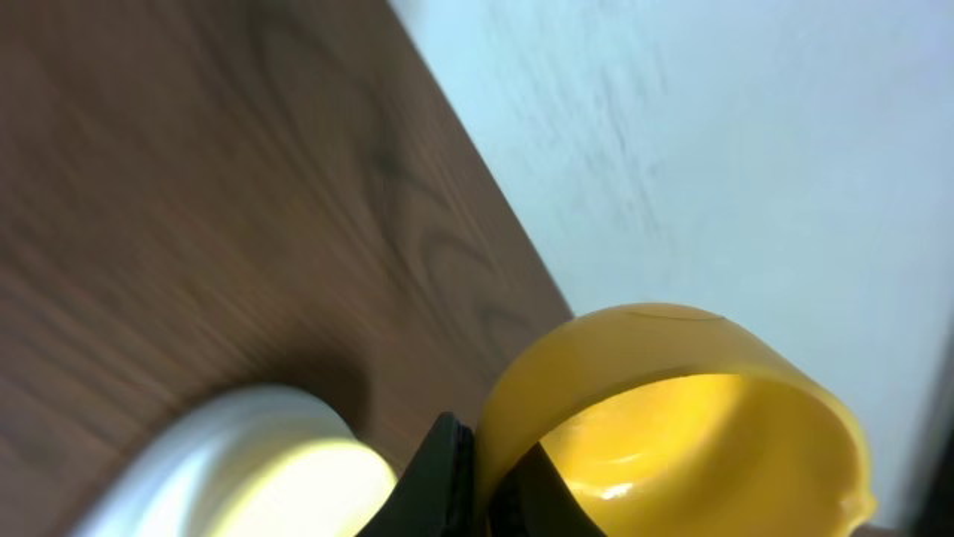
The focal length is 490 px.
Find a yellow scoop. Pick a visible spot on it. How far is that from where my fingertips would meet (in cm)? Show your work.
Where the fingertips would meet: pixel (475, 440), depth ≈ 9.5 cm
Yellow scoop: pixel (704, 445), depth ≈ 11.7 cm
Forward = object depth − fingertip depth = 11.7 − 9.5 = 2.2 cm
Right of the fingertips ≈ 5.6 cm
Down from the fingertips ≈ 0.9 cm
Total distance = √(forward² + right² + down²) = √(2.2² + 5.6² + 0.9²) = 6.1 cm
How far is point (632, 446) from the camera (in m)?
0.120
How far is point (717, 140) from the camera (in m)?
0.334
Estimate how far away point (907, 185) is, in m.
0.304
